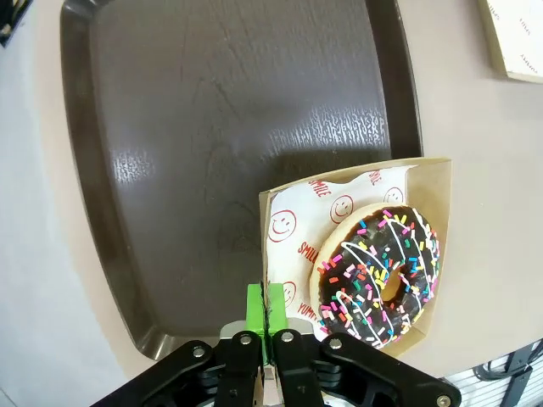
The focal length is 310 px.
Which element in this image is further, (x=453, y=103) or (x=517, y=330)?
(x=517, y=330)

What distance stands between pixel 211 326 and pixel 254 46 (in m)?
0.26

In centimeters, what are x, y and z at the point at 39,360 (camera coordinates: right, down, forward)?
(-38.3, 25.4, 35.5)

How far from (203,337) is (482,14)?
0.43m

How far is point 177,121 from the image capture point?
24.1cm

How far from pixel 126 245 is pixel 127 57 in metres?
0.18

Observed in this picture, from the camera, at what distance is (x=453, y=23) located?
0.661 feet

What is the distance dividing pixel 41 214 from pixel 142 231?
0.14 m

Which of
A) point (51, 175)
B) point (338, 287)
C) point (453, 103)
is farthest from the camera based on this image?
point (51, 175)

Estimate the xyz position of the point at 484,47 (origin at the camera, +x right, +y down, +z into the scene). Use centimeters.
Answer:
(19.5, -14.5, 20.3)

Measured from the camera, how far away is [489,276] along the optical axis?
0.26 metres

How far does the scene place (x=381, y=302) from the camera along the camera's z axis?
0.17m

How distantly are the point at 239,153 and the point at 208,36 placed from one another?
103mm

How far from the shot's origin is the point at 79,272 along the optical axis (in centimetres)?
29.3

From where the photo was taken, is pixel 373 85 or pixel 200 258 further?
pixel 200 258

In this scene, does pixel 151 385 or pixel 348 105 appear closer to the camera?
pixel 151 385

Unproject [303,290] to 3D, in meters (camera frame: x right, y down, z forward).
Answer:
(0.017, 0.045, 0.161)

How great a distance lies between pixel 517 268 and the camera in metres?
0.26

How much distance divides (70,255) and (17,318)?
0.21m

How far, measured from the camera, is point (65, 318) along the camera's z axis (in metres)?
0.32

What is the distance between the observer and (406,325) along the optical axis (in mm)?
174

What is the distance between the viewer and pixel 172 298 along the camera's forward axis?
286mm

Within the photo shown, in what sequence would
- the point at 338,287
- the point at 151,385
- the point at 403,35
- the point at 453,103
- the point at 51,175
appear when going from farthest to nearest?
the point at 51,175 → the point at 453,103 → the point at 403,35 → the point at 338,287 → the point at 151,385
